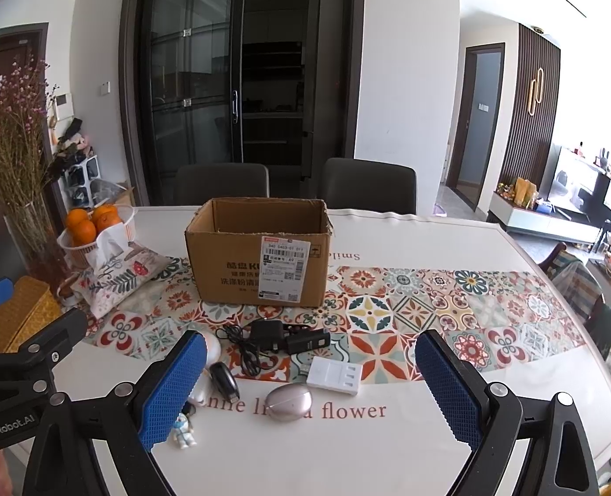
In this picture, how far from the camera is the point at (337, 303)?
The point at (337, 303) sits about 0.508m away.

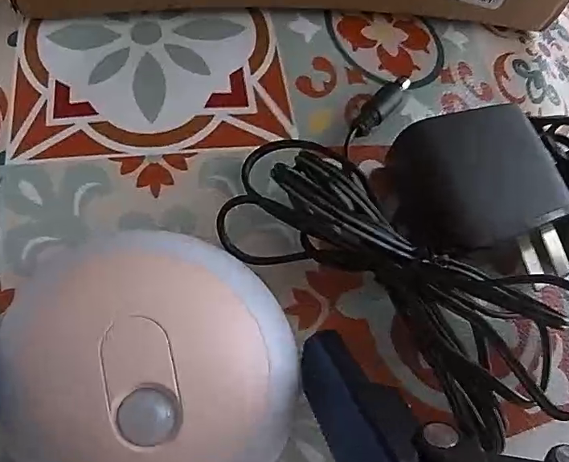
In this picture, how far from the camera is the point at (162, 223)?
The point at (162, 223) sits about 0.138m away.

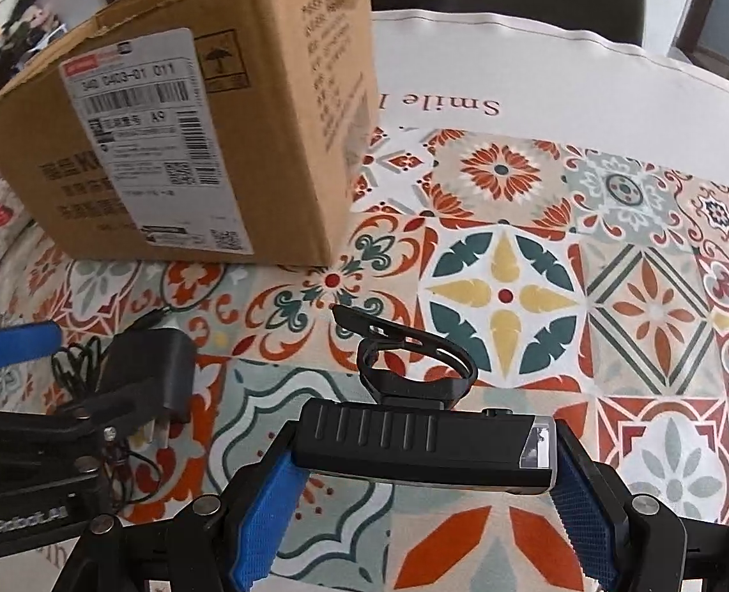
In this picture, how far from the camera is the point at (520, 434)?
The point at (520, 434) sits about 0.092m away.

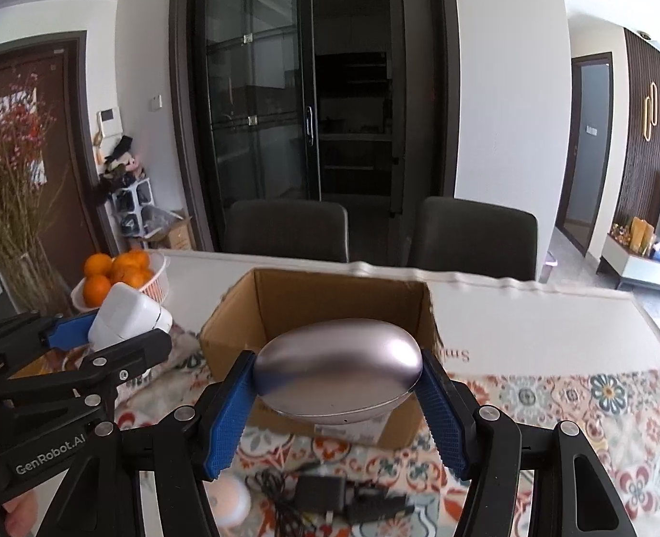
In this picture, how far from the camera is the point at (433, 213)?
The point at (433, 213) sits about 0.803m away.

